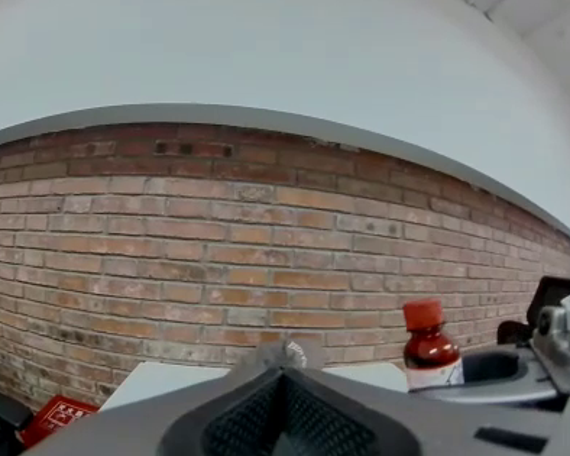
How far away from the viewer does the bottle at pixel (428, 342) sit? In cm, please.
~12.7 cm
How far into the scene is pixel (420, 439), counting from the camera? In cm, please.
~3.8 cm
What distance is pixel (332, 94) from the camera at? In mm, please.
~532 mm
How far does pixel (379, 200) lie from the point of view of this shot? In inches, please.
~26.6 in
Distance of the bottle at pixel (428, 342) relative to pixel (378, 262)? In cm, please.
~56.3 cm
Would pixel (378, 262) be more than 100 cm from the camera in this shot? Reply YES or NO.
NO
